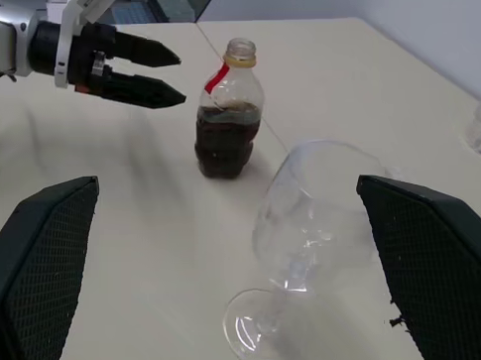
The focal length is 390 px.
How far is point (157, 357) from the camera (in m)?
0.291
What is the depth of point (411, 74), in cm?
68.5
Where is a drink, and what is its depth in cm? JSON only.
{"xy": [226, 130], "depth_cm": 39.0}
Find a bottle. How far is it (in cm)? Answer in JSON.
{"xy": [232, 96], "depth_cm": 37.0}
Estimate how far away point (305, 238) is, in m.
0.208
